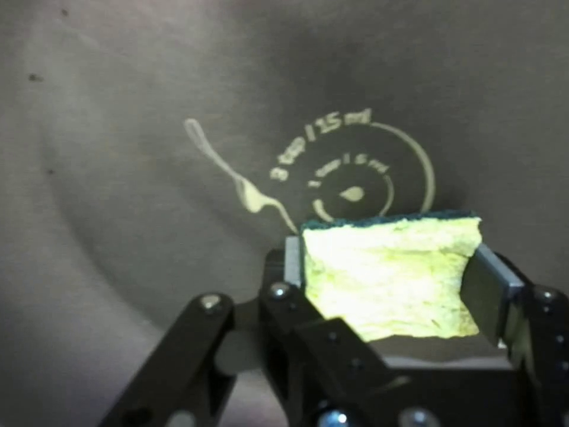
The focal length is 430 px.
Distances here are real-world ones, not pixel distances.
est. distance pixel (236, 168) to pixel (19, 160): 82 millimetres
measured distance pixel (338, 363) to pixel (297, 216): 89 millimetres
pixel (98, 102) depth estimate: 153 millimetres
depth to pixel (297, 216): 172 millimetres
farther-by pixel (236, 168) vs pixel (338, 363): 74 millimetres
spatial distance pixel (45, 139) to pixel (339, 273): 117 millimetres
